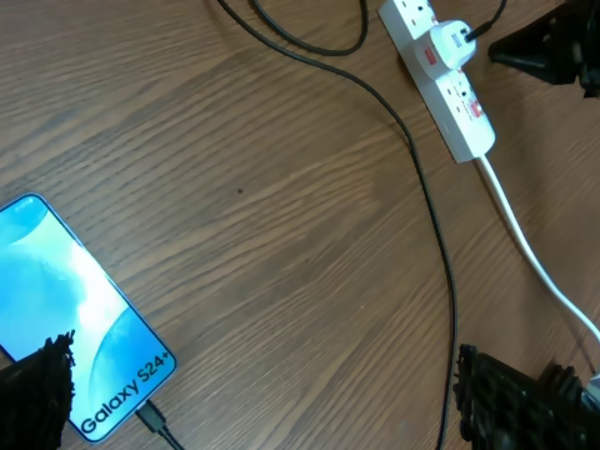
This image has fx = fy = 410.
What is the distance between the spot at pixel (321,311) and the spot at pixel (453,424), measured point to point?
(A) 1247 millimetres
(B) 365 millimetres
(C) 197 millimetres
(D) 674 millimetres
C
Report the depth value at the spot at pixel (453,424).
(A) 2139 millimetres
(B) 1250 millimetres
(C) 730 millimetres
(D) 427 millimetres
D
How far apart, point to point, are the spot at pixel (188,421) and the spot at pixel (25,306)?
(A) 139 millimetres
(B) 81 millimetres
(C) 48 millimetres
A
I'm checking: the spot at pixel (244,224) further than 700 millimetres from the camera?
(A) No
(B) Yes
A
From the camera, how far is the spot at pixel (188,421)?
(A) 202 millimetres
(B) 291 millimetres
B
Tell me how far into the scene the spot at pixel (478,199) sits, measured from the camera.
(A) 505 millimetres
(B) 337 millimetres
A
